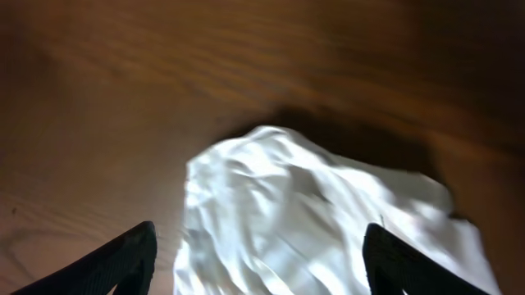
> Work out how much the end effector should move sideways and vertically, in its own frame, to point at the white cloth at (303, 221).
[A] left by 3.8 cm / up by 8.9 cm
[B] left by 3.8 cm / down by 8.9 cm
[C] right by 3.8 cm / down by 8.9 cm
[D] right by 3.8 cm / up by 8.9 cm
C
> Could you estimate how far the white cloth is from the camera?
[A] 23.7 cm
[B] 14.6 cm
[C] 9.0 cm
A
